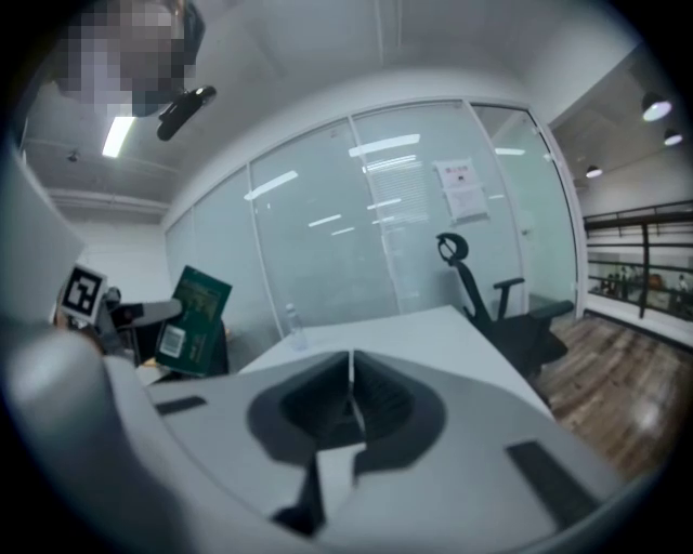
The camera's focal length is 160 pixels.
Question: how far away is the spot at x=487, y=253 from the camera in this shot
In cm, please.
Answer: 99.4 centimetres.

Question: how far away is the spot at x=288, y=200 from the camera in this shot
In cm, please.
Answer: 127.8 centimetres.

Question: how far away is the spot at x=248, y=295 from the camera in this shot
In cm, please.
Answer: 147.3 centimetres.

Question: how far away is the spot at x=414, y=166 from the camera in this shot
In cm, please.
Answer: 104.5 centimetres.

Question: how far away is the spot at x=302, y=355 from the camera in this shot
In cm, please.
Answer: 68.7 centimetres.

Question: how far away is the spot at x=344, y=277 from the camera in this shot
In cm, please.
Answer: 123.3 centimetres.

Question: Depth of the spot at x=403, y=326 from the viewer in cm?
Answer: 74.9 centimetres.

